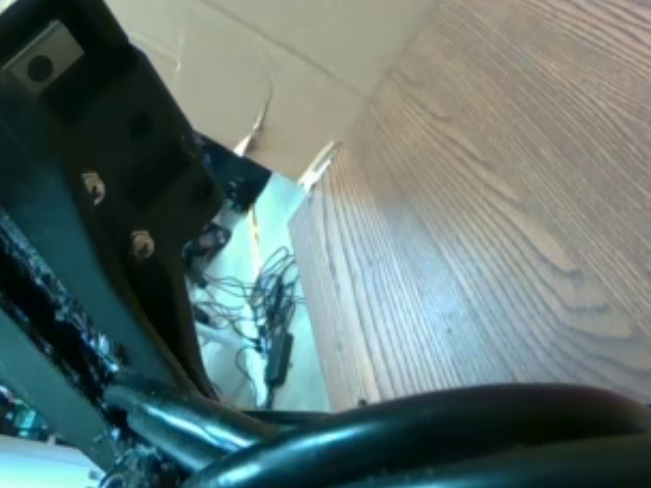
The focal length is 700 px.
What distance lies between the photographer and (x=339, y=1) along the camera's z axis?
2.781 feet

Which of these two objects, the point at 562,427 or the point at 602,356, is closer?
the point at 562,427

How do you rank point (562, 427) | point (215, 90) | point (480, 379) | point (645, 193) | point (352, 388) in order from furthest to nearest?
point (215, 90), point (352, 388), point (480, 379), point (645, 193), point (562, 427)

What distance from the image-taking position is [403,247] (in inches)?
27.30

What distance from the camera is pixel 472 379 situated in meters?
0.536

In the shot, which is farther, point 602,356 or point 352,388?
point 352,388

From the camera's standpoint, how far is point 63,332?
0.362 ft

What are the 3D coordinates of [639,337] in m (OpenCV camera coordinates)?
(0.180, 0.054, 0.434)

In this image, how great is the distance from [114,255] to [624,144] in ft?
1.521

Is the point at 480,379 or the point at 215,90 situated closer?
the point at 480,379

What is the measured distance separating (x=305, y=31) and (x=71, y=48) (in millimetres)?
745

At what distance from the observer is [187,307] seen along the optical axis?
0.505ft

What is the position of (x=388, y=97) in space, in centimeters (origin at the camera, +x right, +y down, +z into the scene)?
(7.4, -18.0, 86.7)

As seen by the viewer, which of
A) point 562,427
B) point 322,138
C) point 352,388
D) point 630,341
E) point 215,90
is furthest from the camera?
point 322,138

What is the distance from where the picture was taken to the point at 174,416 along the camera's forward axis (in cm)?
9.3

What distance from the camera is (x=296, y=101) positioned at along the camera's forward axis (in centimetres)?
89.9

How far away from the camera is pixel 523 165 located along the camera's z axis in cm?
59.0

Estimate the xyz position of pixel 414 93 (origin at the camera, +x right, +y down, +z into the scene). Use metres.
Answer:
(0.098, -0.172, 0.809)

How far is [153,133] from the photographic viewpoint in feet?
0.532

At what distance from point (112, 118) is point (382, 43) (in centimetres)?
76.9

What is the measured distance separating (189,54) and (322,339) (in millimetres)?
386

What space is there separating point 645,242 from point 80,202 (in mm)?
415

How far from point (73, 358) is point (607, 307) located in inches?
16.26
